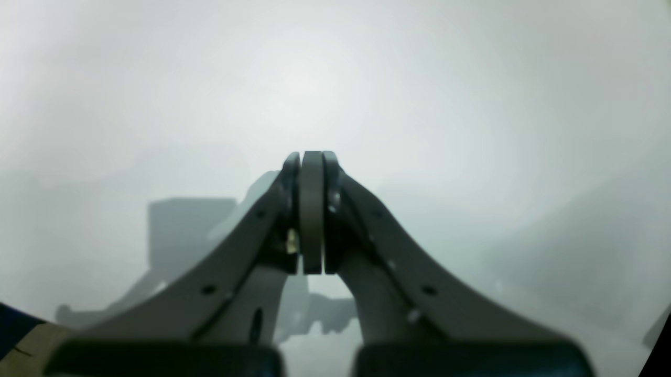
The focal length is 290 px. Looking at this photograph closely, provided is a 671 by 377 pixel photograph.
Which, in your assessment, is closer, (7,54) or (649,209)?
(7,54)

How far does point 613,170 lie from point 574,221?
5.3cm

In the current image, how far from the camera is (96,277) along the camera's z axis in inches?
5.61

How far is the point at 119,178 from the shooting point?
137 mm

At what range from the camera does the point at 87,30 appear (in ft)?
0.395

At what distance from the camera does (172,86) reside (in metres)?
0.133

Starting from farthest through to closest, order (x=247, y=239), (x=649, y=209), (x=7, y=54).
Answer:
(x=649, y=209) > (x=7, y=54) > (x=247, y=239)

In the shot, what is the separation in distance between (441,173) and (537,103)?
3.43 inches

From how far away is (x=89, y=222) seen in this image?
13.7 cm

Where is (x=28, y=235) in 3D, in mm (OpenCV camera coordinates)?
(-143, 22, 131)

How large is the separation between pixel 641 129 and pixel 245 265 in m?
0.326

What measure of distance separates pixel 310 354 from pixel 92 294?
0.127 m

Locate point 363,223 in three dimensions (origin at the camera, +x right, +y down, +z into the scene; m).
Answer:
(0.008, 0.010, 0.080)

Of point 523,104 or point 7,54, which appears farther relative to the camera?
point 523,104

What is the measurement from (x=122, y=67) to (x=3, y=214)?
0.284ft

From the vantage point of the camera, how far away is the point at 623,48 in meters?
0.209

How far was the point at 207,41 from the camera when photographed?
0.132 meters

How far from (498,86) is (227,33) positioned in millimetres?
166

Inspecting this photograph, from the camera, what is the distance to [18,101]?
0.120 meters

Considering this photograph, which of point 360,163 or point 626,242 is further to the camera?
point 626,242

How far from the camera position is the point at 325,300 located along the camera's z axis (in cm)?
18.1

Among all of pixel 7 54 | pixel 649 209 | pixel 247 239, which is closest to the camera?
pixel 247 239

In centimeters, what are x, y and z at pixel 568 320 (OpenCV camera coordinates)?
(21.0, 11.9, 25.7)
